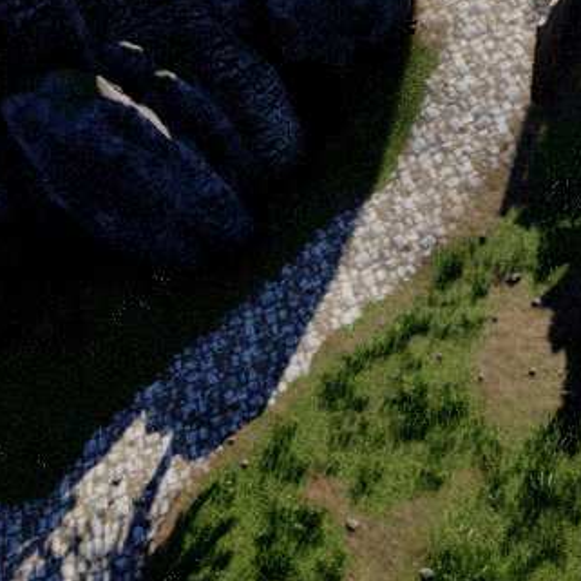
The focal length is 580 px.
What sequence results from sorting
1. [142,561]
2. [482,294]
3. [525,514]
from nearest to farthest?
1. [525,514]
2. [142,561]
3. [482,294]

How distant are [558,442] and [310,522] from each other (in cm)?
526

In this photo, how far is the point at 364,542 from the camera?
11003 mm

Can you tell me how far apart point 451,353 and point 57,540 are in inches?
403

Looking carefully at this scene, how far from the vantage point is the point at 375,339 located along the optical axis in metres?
14.1

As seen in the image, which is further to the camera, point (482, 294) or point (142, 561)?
point (482, 294)

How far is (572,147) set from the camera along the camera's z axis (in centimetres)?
1638

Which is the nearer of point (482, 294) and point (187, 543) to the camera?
point (187, 543)

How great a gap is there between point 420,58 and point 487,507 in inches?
535

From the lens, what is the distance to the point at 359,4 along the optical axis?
17.1 meters

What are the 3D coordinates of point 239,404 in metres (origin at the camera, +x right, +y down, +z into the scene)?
(-1.27, 2.90, 14.03)

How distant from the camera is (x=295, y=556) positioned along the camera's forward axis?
36.5 ft

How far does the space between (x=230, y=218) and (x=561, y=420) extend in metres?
9.97

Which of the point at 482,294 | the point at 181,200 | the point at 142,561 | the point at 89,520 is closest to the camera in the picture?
the point at 142,561

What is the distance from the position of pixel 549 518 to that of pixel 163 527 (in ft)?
26.1

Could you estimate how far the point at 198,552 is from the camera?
38.2 feet

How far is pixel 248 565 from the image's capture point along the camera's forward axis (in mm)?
11196

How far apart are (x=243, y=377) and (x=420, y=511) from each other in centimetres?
556

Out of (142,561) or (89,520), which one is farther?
(89,520)

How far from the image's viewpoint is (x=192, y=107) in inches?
641

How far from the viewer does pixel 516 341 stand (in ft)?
43.9

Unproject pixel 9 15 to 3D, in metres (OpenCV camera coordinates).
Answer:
(-7.35, -6.97, 16.15)

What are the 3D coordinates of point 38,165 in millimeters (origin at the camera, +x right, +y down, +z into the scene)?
(-6540, -3084, 15439)
